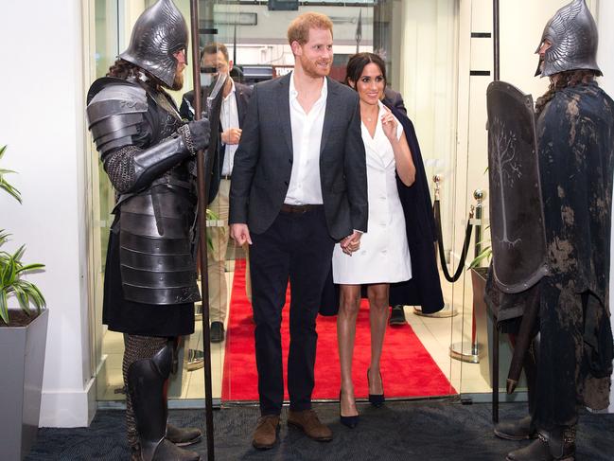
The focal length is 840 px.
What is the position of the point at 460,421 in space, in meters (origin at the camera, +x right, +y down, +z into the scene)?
(0.65, 0.81, 3.56)

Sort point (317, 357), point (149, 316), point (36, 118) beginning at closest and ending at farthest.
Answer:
point (149, 316) < point (36, 118) < point (317, 357)

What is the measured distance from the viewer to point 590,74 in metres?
2.95

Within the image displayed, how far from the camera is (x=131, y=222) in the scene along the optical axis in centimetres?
274

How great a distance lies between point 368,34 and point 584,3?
1.03m

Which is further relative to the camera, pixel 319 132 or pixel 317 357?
pixel 317 357

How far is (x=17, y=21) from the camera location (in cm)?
329

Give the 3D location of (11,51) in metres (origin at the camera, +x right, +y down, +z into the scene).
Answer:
(-1.16, -0.70, 3.30)

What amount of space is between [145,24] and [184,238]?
0.71 m

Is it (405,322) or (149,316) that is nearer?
(149,316)

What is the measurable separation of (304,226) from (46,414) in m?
1.32

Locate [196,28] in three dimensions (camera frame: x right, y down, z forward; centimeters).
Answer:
(-36, -65, 271)

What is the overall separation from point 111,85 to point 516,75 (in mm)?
1984

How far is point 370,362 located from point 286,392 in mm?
418

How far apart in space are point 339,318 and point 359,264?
25 centimetres

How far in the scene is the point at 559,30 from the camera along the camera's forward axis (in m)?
2.94

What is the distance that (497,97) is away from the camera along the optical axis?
2.97 meters

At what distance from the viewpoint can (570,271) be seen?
2.87 metres

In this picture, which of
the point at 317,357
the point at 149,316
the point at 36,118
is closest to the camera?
the point at 149,316

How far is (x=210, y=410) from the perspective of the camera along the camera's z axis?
9.43 ft

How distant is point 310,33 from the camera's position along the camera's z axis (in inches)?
123

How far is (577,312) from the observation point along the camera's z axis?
289cm

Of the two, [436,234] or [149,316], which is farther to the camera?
[436,234]
